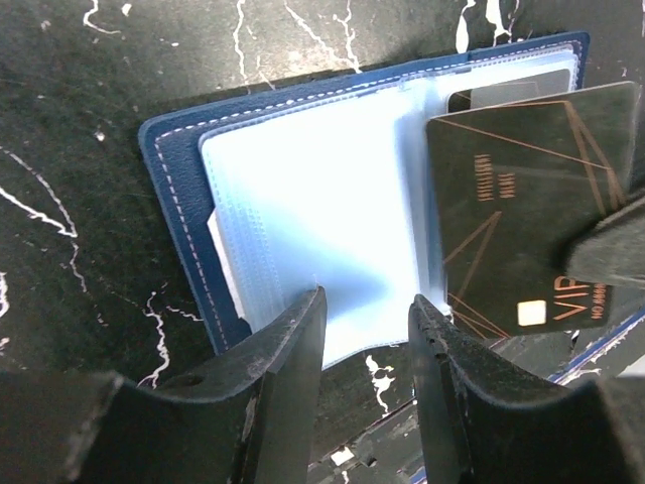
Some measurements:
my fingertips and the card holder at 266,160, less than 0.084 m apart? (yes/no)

yes

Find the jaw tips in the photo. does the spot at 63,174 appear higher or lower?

higher

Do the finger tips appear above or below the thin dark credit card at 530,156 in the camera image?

below

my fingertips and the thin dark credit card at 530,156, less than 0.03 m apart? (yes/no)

no

